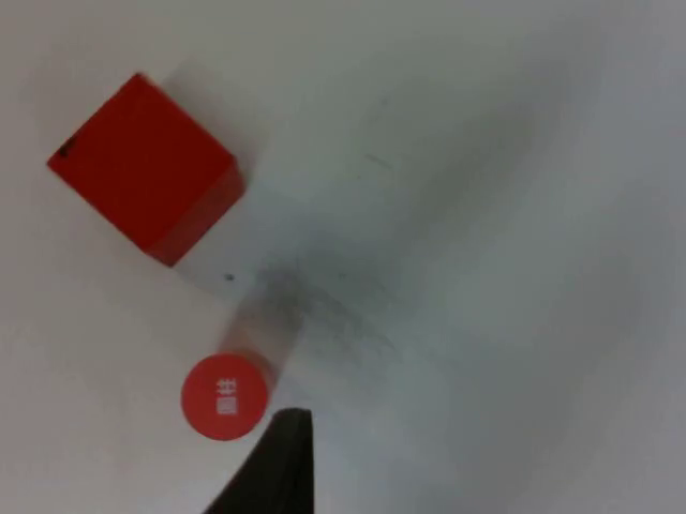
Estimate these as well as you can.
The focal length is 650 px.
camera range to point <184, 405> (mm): 210
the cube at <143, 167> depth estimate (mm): 228
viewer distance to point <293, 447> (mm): 99
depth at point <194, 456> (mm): 267
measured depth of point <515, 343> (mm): 287
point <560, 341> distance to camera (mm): 290
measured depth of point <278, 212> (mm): 283
